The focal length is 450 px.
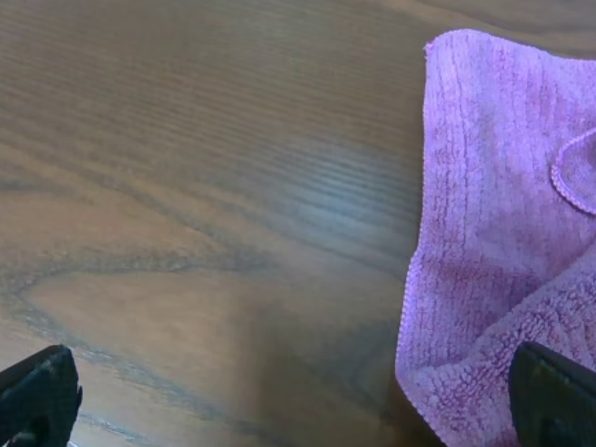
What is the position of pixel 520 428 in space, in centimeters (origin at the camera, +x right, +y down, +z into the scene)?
(4.6, 4.2, 9.3)

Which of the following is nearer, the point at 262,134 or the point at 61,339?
the point at 61,339

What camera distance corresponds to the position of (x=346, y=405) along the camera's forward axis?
173 millimetres

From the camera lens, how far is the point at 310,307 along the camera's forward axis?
18.8 centimetres

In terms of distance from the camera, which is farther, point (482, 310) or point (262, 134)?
point (262, 134)

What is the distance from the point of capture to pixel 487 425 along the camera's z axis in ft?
0.473

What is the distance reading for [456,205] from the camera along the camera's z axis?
20.1 centimetres

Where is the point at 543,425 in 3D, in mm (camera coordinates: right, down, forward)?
(46, 38, 85)

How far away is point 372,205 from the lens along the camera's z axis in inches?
8.35

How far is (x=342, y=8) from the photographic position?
0.887 ft

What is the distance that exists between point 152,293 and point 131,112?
9.7 centimetres

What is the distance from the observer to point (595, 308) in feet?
0.508

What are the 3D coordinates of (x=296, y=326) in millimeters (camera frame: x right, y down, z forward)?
(-1, 42, 184)

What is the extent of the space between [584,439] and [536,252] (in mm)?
136

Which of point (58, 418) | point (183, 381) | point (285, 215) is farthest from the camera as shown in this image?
point (285, 215)

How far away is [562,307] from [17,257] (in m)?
0.213

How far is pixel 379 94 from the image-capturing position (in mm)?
243

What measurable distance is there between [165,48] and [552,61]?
0.217 m

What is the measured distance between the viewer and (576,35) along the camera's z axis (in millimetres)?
278

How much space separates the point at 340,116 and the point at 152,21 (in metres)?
0.124

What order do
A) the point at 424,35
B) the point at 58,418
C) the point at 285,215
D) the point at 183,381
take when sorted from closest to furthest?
the point at 58,418 → the point at 183,381 → the point at 285,215 → the point at 424,35

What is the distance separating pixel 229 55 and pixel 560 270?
196 mm

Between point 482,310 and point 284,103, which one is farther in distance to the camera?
point 284,103
